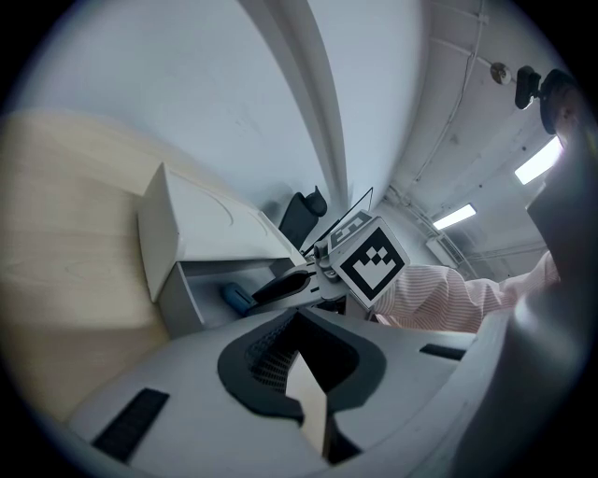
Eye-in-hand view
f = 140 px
Input: Please give distance of the surface at (231, 303) from the surface at (181, 165).
Output: 0.489 meters
Input: Does the surface at (402, 214) lie beyond 6 meters of the camera?
Output: no
Input: Depth reading at the surface at (368, 234)?
Output: 0.121 meters
Input: Is the surface at (181, 165) located more distant from the camera compared to the surface at (317, 205)?
Output: no
Input: Which is closest to the camera between the surface at (169, 183) and the surface at (407, 141)?
Output: the surface at (169, 183)
Input: Tell me how far into the scene the surface at (231, 303) sits, measured from the camera.
Output: 0.162 meters
